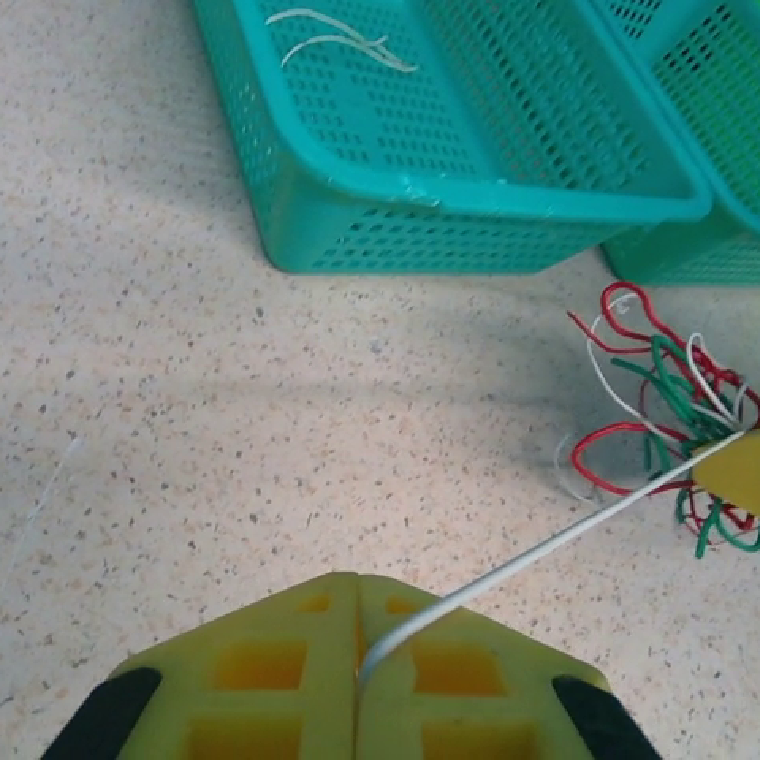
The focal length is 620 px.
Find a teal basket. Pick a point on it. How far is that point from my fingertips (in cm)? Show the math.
Where the fingertips would meet: at (355, 605), depth ≈ 9.3 cm
Teal basket: at (521, 149), depth ≈ 42.6 cm
Forward = object depth - fingertip depth = 42.6 - 9.3 = 33.3 cm
Right of the fingertips ≈ 12.0 cm
Down from the fingertips ≈ -19.3 cm
Total distance = √(forward² + right² + down²) = √(33.3² + 12.0² + (-19.3)²) = 40.3 cm
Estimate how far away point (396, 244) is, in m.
0.31
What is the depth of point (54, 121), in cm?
31.3
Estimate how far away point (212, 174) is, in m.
0.34
